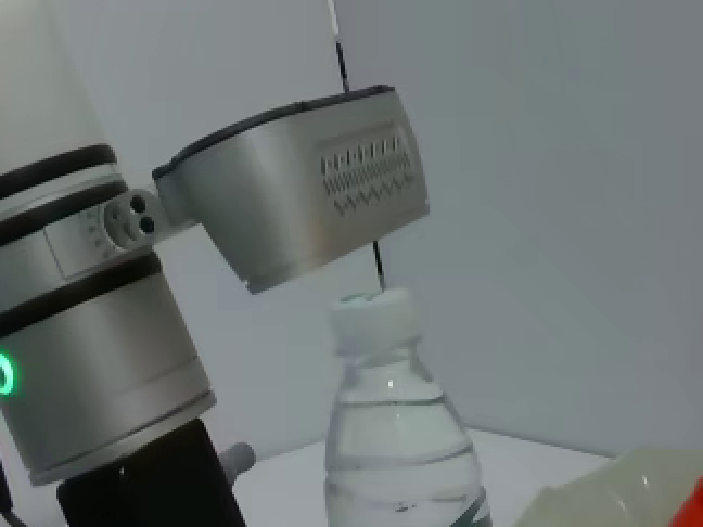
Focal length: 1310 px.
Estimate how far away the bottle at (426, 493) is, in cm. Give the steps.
Physical span ≈ 5.9 cm
Endpoints: (325, 511), (481, 484)
Span in the image = √((481 - 325)² + (511 - 484)²) = 158 px
Depth = focal length × physical span / span in the image = 1310 × 5.9 / 158 = 48.9 cm
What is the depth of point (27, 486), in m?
0.94
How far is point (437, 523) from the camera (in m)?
0.47
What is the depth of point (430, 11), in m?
0.93
